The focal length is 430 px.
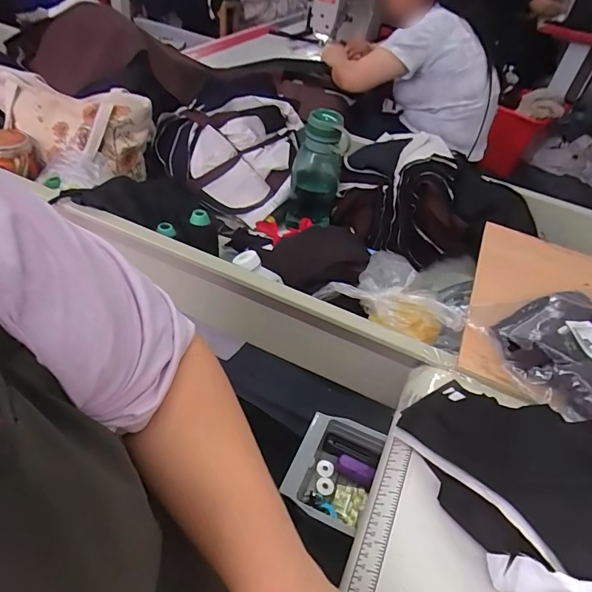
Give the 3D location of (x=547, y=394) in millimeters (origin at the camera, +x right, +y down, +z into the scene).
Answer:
(288, 112, 492)

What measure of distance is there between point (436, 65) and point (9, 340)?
4.228 feet

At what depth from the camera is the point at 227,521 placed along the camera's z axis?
0.307 meters

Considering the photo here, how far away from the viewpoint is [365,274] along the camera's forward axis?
60.3cm

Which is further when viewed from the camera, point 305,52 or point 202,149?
point 305,52

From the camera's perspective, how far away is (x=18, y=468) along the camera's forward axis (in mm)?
175

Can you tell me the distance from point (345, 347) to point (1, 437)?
494 mm

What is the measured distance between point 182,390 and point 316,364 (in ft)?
1.181

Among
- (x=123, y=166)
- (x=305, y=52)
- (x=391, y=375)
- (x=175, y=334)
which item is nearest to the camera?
(x=175, y=334)

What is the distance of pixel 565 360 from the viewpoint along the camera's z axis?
0.521m

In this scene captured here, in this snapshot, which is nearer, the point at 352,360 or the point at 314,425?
the point at 314,425

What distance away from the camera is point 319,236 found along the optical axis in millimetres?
765

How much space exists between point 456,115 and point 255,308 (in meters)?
0.962

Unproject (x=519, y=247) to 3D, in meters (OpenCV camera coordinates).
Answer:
(0.414, -0.090, 0.797)

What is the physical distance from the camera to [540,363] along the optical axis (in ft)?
1.709

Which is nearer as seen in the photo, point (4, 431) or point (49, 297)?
point (4, 431)

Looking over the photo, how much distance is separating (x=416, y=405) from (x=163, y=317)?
0.324m

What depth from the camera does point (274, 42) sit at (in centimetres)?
161.2

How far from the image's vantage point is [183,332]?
350 mm

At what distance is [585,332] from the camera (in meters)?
0.565

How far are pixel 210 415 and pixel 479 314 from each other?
40.0 cm

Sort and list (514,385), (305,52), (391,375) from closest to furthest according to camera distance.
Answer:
(514,385) → (391,375) → (305,52)

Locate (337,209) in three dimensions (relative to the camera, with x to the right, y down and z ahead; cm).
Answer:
(8.5, -17.6, 87.0)
